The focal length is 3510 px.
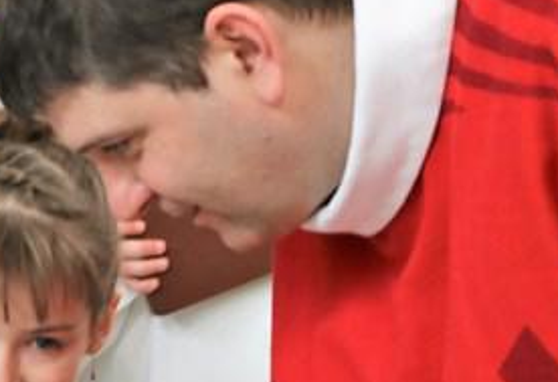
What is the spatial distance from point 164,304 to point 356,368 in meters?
1.60

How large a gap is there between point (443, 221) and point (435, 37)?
154 mm

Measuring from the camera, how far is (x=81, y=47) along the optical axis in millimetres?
2166

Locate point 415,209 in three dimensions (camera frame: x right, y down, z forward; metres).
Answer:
(0.09, 0.01, 2.32)

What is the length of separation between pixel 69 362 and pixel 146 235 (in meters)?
0.65

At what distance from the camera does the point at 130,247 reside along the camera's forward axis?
3911 millimetres

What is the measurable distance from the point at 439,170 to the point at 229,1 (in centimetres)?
20

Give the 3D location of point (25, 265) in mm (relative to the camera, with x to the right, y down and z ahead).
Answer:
(-242, 71, 3338)

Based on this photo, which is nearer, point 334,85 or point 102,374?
point 334,85

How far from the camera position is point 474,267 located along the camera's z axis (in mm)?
2196

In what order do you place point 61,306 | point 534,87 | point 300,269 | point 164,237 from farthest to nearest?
point 164,237 > point 61,306 > point 300,269 > point 534,87

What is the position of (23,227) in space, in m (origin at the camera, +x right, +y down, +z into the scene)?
(-0.25, 0.03, 3.36)

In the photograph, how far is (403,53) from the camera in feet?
7.11

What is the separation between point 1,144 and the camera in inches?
141

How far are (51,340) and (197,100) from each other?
120 centimetres

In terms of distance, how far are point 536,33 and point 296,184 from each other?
0.79ft

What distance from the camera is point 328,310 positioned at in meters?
2.55

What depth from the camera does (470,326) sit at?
2.20 m

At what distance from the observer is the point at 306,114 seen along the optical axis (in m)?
2.22

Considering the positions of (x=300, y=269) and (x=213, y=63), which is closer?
(x=213, y=63)

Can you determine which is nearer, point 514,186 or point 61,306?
point 514,186

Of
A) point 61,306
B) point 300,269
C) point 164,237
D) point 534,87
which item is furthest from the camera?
point 164,237

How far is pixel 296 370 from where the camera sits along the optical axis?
8.59 feet
